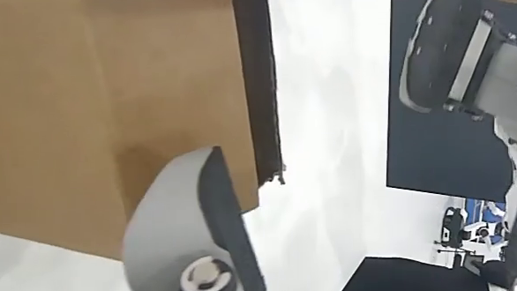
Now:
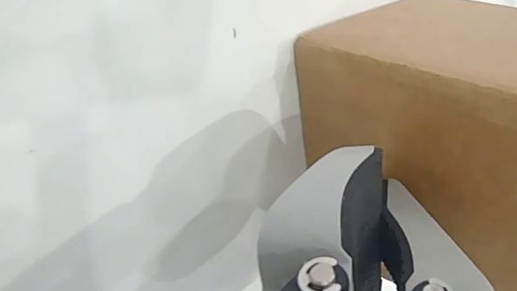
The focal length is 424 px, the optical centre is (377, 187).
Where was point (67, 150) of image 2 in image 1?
out of view
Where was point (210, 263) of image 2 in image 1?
out of view
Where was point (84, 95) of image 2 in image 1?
out of view
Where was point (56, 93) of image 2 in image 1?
out of view
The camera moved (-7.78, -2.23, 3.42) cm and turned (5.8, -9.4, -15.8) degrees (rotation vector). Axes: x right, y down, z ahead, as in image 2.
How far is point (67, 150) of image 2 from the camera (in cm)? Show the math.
Same point in image 1: out of view, so can't triangulate
Estimated depth ≈ 8.1 cm
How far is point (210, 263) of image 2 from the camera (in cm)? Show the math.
Same point in image 1: out of view, so can't triangulate
Estimated depth ≈ 12.2 cm
